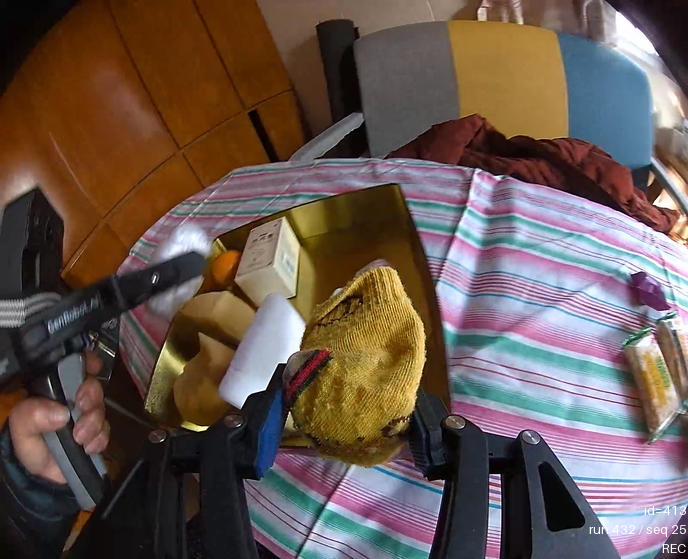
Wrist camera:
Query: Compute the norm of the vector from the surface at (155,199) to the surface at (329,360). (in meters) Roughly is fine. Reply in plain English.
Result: Close to 0.98 meters.
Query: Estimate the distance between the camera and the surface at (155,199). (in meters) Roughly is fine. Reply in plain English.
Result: Depth: 0.71 meters.
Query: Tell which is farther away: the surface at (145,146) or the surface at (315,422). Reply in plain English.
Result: The surface at (145,146) is further.
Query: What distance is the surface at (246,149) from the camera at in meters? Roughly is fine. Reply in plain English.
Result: I'd estimate 0.99 meters.
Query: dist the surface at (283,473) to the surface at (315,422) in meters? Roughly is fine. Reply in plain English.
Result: About 0.14 meters.
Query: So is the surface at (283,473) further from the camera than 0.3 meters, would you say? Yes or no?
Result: no
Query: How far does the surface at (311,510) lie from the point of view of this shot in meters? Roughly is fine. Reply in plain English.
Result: About 0.15 meters.
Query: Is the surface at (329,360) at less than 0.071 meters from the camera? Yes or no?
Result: no
